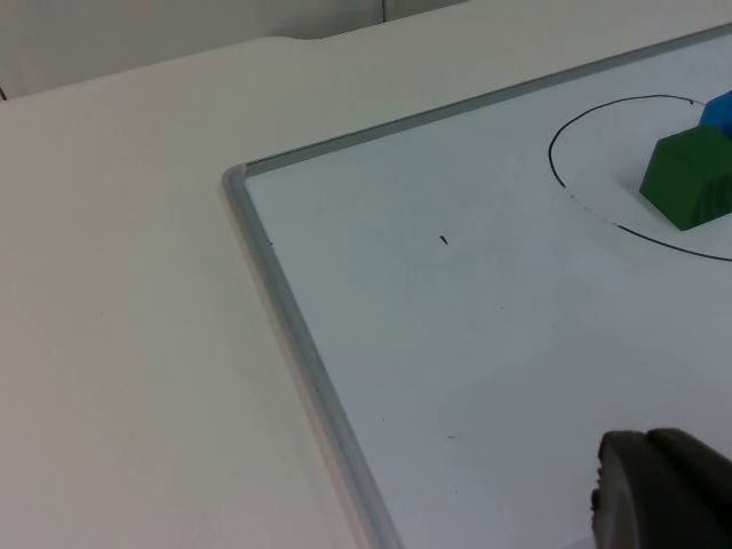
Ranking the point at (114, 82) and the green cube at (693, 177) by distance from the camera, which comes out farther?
point at (114, 82)

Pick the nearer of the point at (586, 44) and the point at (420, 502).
point at (420, 502)

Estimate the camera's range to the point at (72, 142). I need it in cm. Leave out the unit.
62.5

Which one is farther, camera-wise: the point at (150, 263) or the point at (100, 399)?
point at (150, 263)

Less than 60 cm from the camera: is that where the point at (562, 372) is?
Yes.

